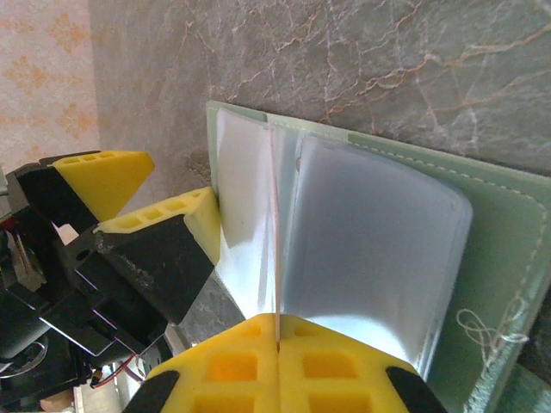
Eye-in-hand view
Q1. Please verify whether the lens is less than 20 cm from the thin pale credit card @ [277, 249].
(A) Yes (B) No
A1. (A)

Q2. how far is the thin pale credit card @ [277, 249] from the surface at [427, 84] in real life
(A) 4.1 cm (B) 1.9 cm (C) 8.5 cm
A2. (C)

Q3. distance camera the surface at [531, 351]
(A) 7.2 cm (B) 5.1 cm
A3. (A)

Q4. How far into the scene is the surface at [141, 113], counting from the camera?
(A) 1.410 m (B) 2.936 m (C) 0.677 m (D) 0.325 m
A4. (D)

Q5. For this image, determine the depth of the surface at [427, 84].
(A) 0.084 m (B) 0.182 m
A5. (A)

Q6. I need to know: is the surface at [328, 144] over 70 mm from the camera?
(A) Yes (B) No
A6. (A)

